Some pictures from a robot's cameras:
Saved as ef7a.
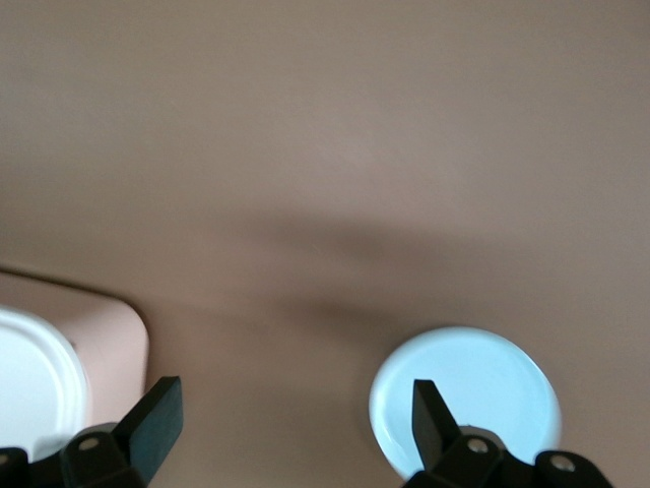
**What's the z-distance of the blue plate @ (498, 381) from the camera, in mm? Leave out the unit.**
404

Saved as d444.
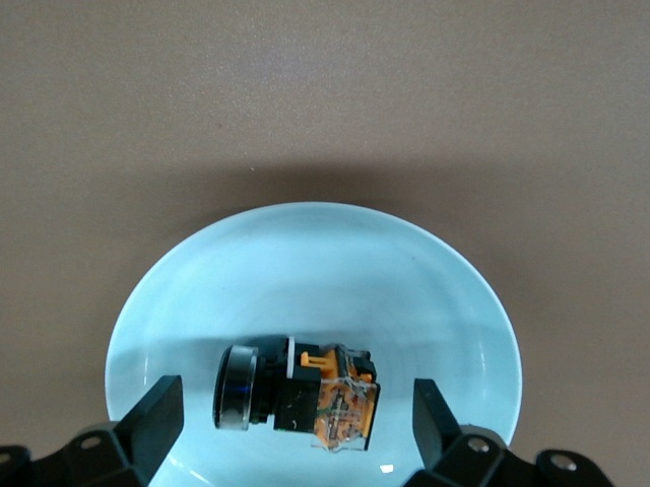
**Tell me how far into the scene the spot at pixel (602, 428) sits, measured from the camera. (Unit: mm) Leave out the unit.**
200

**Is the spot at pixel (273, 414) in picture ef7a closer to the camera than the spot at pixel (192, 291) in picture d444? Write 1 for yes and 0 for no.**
0

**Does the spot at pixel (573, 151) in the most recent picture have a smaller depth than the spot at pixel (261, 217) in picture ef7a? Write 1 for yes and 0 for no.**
1

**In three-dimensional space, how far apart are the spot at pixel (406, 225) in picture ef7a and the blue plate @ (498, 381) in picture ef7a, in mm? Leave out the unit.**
188

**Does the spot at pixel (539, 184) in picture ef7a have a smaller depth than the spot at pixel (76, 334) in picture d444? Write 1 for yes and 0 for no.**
0

